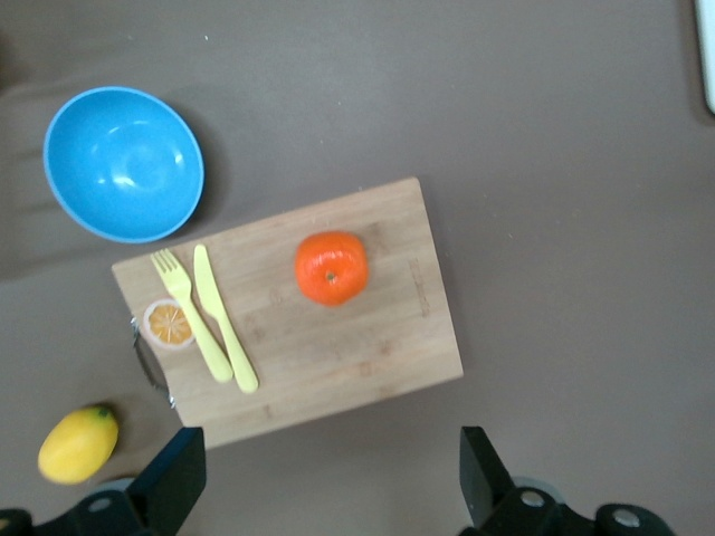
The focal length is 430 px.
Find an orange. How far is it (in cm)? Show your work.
Pixel: (331, 259)
Edges: (331, 231), (331, 305)
Size in the image = 305 − 231 = 74 px
Real size ≈ 7.1 cm
Distance = focal length × real size ÷ size in the image = 430 × 7.1 ÷ 74 = 41.3 cm
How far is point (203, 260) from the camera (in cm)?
44.3
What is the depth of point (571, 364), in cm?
52.9
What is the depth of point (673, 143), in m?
0.467
